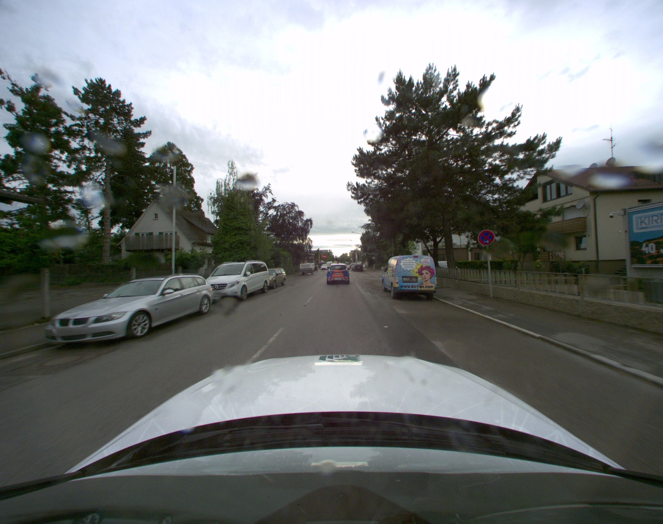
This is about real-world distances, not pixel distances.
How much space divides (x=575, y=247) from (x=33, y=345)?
31876 mm

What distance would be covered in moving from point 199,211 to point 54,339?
3729 cm

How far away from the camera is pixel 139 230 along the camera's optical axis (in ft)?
97.1

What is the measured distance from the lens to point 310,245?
46664 millimetres

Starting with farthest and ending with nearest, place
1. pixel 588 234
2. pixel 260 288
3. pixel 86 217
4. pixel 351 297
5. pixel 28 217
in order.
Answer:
pixel 86 217 → pixel 28 217 → pixel 588 234 → pixel 260 288 → pixel 351 297

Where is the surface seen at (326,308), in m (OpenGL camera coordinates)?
(-0.31, -1.58, -8.27)

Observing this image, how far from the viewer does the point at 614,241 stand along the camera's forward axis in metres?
19.9

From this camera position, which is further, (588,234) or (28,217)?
(28,217)

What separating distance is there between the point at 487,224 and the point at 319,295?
9.38 m

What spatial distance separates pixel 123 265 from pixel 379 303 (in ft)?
90.8

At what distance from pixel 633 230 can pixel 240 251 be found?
26352mm

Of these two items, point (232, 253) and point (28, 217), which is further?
point (28, 217)

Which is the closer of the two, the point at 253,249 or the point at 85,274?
the point at 253,249

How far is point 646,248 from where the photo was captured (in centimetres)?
1373

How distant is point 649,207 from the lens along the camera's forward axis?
13.5 metres

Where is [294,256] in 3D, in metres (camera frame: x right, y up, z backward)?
(-7.61, 0.78, -44.98)

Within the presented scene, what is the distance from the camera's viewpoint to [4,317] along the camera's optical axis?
7.87 metres

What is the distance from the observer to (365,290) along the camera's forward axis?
541 inches

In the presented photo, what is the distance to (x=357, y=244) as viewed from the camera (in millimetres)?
50747

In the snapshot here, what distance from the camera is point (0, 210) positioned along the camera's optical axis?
23.1m

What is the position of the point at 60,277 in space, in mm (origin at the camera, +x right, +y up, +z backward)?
(-26723, -1585, -24037)

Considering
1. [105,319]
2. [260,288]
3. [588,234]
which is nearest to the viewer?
[105,319]

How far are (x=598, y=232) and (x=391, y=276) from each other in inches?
820
